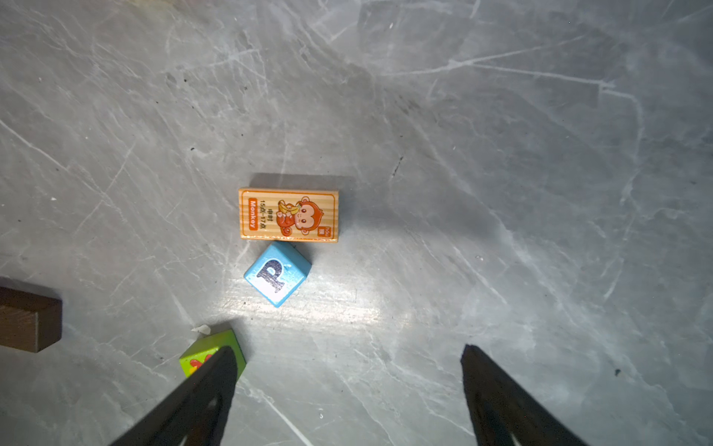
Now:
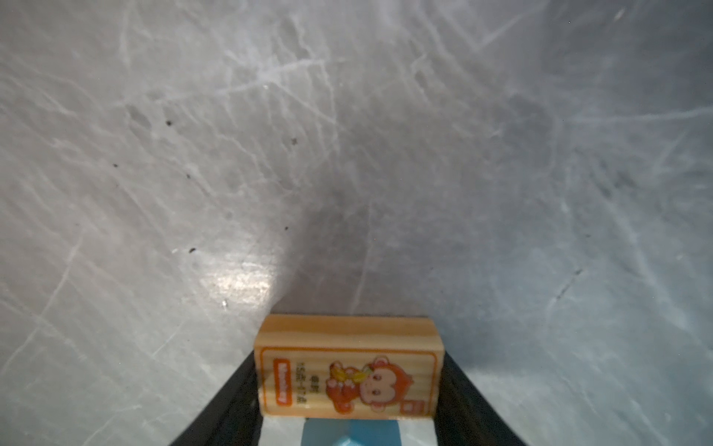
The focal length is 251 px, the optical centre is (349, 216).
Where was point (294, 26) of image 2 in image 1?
[245, 35]
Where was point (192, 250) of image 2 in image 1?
[192, 149]
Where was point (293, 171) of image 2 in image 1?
[245, 104]
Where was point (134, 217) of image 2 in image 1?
[163, 130]
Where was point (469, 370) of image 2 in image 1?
[351, 226]
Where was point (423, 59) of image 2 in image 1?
[304, 47]
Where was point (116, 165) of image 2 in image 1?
[157, 102]
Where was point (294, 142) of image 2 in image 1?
[245, 88]
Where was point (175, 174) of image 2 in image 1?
[186, 106]
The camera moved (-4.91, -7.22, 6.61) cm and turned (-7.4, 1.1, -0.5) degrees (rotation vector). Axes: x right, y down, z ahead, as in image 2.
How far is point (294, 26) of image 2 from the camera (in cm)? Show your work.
In image 1: (245, 35)
Lens distortion: small, but non-square pixels can throw off triangulation
Estimated depth ≈ 6.8 cm
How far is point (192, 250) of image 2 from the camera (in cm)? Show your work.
In image 1: (192, 149)
Lens distortion: small
Without the rotation = (192, 149) rotated by (7.4, -1.1, 0.5) degrees = (179, 110)
Disparity in y = 110 - 250 = -140 px
Pixels from centre = 110 - 216 = -106 px
Depth = (focal length · move down - pixels from centre · move ahead) / disparity = (251 · (-7.22) - (-106) · 6.61) / (-140) = (-1812.22 - (-700.66)) / (-140) = -1111.56 / (-140) = 7.9 cm
